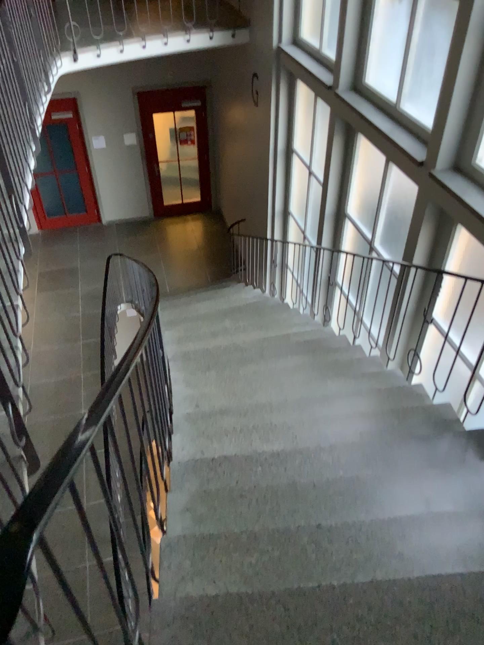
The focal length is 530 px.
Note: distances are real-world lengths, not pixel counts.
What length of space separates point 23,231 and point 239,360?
2083 millimetres

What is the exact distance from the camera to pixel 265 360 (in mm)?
4301

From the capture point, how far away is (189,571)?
182cm

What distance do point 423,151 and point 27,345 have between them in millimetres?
2876

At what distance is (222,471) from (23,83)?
98.7 inches

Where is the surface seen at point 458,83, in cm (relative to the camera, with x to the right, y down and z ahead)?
(128, -136, 312)

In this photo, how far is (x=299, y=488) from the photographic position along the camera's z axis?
92.6 inches

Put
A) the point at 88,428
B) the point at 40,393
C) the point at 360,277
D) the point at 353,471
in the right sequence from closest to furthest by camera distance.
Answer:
the point at 88,428, the point at 40,393, the point at 353,471, the point at 360,277

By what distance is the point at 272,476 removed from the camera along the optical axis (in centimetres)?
248

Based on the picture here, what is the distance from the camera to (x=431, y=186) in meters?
3.49

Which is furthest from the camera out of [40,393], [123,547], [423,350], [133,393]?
[423,350]

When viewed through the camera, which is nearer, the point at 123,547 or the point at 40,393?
the point at 123,547

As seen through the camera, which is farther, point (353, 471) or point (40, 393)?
point (353, 471)

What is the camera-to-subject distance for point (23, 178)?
115 inches

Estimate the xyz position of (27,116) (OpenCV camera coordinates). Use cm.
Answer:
(-125, -117, 312)

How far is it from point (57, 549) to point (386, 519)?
147cm

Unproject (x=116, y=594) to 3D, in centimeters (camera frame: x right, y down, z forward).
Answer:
(-28, 64, 121)

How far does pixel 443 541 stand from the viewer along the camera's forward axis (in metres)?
1.92

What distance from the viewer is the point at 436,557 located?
1842 millimetres

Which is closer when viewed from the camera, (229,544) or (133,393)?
(133,393)

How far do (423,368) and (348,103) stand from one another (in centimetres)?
233

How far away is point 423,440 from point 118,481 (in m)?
1.84

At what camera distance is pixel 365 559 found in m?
1.85
